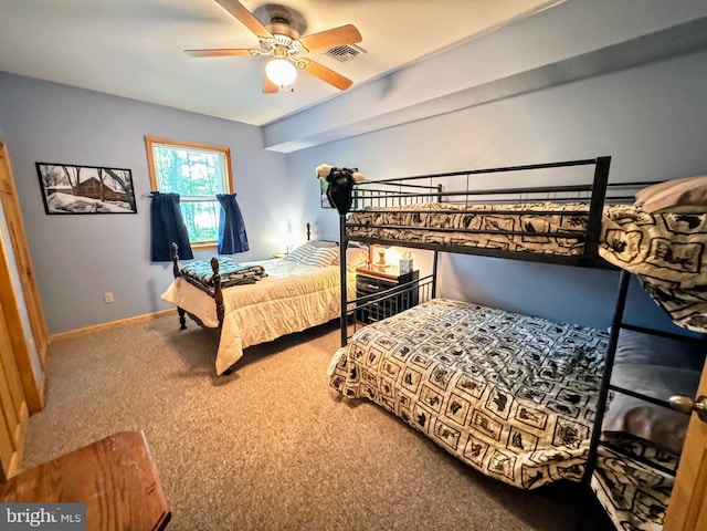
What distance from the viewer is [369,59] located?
2.37 metres

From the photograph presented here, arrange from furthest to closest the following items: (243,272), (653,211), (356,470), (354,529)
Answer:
1. (243,272)
2. (356,470)
3. (354,529)
4. (653,211)

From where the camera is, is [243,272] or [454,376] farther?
[243,272]

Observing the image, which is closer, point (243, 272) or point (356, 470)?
point (356, 470)

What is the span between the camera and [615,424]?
1.06 meters

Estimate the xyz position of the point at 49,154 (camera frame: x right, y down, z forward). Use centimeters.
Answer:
(-312, -114, 284)

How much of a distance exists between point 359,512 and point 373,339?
3.18ft

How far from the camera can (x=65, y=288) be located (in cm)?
304

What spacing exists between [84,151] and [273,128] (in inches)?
86.3

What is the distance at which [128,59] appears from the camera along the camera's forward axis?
236 cm

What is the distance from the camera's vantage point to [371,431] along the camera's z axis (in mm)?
1793

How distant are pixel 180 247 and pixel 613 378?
424 cm

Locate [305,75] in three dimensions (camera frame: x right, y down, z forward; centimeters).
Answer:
(-46, -182, 266)

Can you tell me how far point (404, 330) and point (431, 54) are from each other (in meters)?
2.27

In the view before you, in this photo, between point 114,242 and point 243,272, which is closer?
point 243,272

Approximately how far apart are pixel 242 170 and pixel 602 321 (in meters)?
4.58

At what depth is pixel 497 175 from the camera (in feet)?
8.27

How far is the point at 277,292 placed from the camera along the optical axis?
2.70 m

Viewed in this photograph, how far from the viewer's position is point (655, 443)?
985mm

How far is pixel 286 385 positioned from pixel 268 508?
37.6 inches

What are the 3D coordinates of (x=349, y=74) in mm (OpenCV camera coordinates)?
(-37, -1815, 2641)

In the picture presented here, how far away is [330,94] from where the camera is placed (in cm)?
308

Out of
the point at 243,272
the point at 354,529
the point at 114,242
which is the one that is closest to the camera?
the point at 354,529
